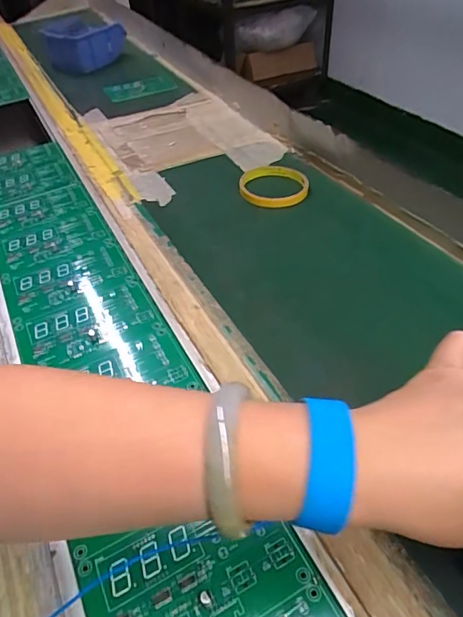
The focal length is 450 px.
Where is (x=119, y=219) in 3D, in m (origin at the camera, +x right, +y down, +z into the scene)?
(-0.131, -0.104, 0.526)

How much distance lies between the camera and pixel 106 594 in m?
0.258

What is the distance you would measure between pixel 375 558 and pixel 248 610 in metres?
0.076

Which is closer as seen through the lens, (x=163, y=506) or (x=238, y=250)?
(x=163, y=506)

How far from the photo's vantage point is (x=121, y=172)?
59.9 centimetres

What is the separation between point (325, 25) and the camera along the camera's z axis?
2.188 m

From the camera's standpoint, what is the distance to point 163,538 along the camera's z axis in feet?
0.914

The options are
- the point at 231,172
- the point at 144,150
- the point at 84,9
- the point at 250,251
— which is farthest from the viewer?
the point at 84,9

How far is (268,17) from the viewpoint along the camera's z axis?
2247mm

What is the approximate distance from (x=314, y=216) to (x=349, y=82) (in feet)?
7.980

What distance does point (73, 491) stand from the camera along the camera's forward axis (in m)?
0.187

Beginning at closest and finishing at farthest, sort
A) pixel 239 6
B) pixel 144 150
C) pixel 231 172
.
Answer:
pixel 231 172 < pixel 144 150 < pixel 239 6

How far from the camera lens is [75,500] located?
0.618 ft

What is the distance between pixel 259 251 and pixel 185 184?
6.78 inches

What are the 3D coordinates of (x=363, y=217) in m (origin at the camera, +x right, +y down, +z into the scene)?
(0.148, -0.102, 0.505)

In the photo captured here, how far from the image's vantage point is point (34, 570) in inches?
10.31

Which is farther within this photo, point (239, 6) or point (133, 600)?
point (239, 6)

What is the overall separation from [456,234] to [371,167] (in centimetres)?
12.7

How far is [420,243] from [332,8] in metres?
2.100

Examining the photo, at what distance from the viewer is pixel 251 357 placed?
362mm

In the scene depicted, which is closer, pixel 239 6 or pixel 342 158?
pixel 342 158

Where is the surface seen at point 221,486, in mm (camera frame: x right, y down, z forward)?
(-4, 72, 182)

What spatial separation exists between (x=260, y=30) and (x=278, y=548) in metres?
2.580
